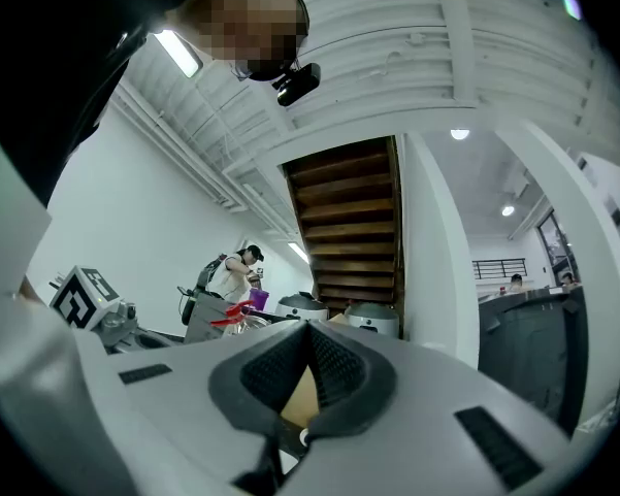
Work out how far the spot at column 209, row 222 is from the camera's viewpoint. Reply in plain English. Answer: The distance between the lens and the spot at column 209, row 222 is 2.30m.
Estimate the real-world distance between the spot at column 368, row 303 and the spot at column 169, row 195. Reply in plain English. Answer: The segment joining the spot at column 368, row 303 and the spot at column 169, row 195 has a length of 2.89m.
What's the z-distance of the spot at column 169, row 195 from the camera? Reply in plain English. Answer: The camera's distance to the spot at column 169, row 195 comes out to 1.74m.
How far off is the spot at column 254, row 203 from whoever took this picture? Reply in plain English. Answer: The spot at column 254, row 203 appears at a camera distance of 2.37m.
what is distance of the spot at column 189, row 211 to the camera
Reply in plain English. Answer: The distance from the camera to the spot at column 189, row 211 is 2.00m.
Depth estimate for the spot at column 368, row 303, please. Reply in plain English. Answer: In this image, the depth of the spot at column 368, row 303 is roughly 1.36m.
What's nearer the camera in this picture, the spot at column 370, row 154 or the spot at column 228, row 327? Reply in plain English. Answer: Of the spot at column 370, row 154 and the spot at column 228, row 327, nearest the camera position is the spot at column 228, row 327.
